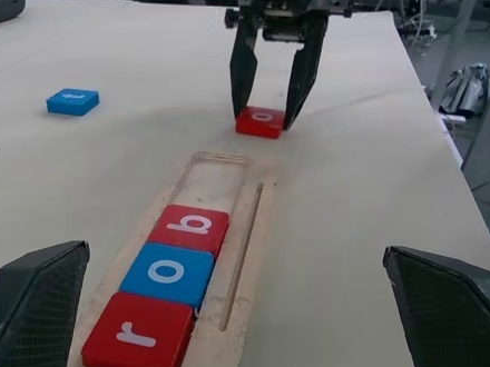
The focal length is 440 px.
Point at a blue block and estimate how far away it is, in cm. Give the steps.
Location: (168, 274)
Endpoints: (132, 264), (207, 281)
Apparent span = √((207 - 132)² + (281 - 264)²) = 77 px
Actual span ≈ 3.4 cm
Depth = focal length × actual span / apparent span = 440 × 3.4 / 77 = 19.4 cm
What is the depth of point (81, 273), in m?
0.10
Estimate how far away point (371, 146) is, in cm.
31.6
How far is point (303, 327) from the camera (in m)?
0.18
